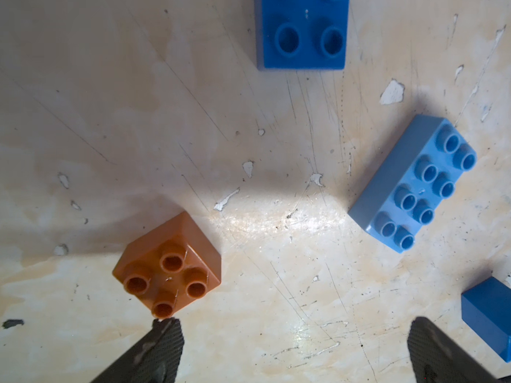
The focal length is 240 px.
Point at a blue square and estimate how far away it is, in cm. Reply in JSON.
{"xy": [426, 161], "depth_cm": 11.6}
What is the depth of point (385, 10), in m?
0.108
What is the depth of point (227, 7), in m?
0.092
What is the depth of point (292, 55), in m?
0.082
